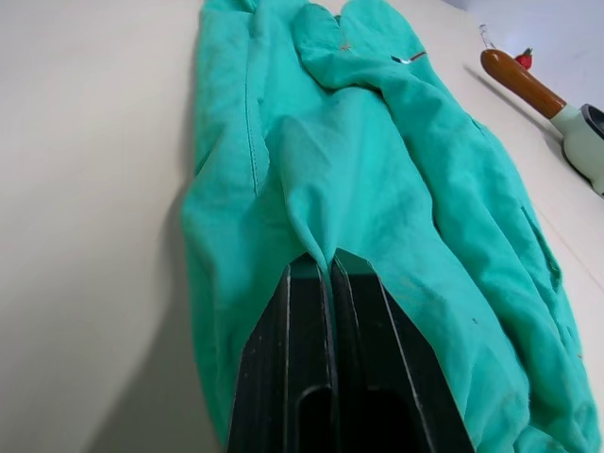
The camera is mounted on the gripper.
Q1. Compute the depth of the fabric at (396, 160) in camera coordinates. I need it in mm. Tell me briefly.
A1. I'd say 183 mm.

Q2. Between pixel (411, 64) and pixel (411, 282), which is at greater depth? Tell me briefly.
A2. Pixel (411, 64) is the more distant one.

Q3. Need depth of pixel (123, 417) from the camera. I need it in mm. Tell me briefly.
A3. About 104 mm from the camera.

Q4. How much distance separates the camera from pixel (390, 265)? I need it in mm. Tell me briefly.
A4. Roughly 127 mm from the viewpoint.

